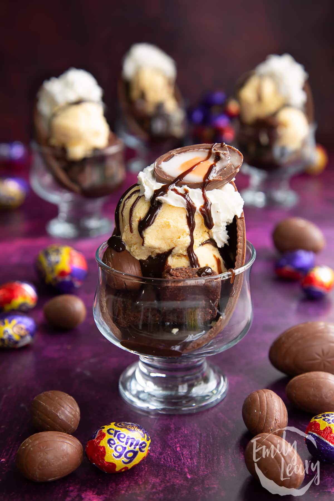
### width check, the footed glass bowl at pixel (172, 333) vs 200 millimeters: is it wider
no

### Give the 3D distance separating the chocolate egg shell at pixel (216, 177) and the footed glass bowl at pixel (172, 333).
about 101 millimeters

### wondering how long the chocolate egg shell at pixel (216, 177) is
about 57 millimeters

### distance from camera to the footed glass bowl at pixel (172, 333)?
about 539 millimeters

